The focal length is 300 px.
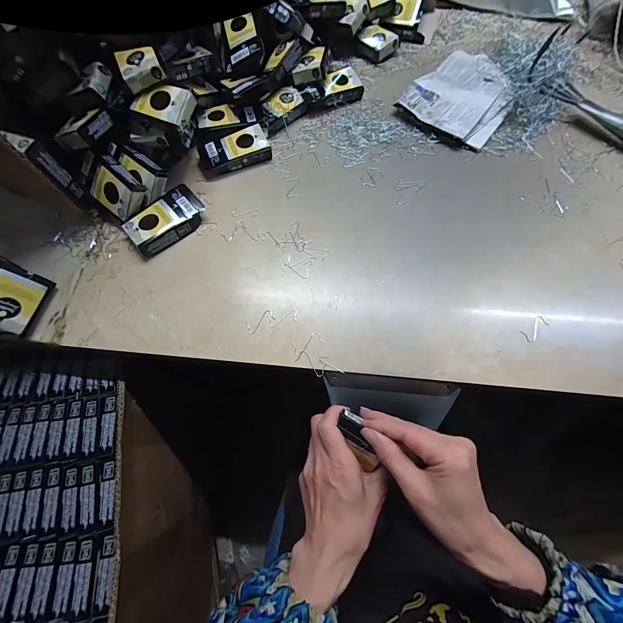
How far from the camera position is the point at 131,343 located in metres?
0.345

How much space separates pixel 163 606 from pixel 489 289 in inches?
23.18

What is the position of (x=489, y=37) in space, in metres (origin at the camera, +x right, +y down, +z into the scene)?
(0.320, -0.494, 0.540)

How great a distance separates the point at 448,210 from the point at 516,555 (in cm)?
36.8

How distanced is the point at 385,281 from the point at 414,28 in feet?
1.618

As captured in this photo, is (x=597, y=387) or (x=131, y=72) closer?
(x=597, y=387)

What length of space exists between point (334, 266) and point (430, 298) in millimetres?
121

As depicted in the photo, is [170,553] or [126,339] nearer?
[126,339]

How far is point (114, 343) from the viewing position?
0.346 metres

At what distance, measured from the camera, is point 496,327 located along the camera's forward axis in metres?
0.340

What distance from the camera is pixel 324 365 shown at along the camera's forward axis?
0.330 meters

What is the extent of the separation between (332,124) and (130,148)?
292 mm

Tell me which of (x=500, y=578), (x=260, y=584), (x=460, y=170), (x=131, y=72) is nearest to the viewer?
(x=500, y=578)

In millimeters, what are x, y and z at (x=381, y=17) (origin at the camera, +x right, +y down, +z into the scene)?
(124, -519, 530)

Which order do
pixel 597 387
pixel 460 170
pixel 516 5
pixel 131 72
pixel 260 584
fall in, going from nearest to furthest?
pixel 260 584 < pixel 597 387 < pixel 131 72 < pixel 460 170 < pixel 516 5

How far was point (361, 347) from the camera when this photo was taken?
1.111ft

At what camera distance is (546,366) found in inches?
12.60

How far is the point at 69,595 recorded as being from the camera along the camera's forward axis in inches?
12.18

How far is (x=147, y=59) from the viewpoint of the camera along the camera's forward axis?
0.349 metres

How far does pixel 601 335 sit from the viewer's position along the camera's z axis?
33.0 cm

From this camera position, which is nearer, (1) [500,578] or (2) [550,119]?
(1) [500,578]

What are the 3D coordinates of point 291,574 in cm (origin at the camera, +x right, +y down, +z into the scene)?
(-1.8, 23.1, 26.3)

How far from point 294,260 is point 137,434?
31.2 cm
